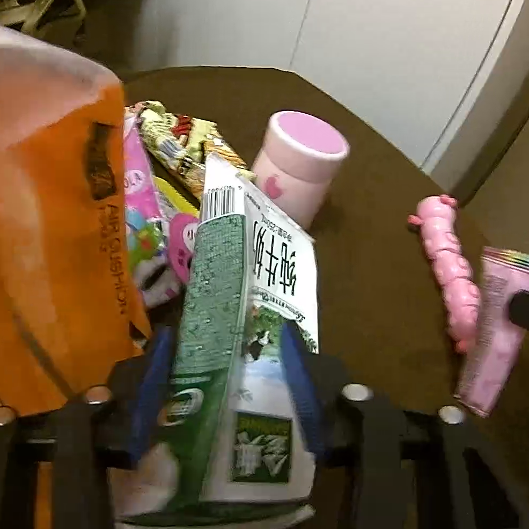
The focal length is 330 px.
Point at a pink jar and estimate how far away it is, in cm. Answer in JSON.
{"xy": [300, 163], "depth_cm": 17.5}
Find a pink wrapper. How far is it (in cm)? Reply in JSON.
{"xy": [496, 324], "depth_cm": 12.9}
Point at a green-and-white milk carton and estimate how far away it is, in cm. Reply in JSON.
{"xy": [254, 319], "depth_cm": 12.8}
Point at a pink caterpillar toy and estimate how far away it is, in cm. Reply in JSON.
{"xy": [445, 265], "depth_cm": 21.5}
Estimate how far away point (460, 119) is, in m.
0.405
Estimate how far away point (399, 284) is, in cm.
21.2
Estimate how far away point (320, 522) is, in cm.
11.0
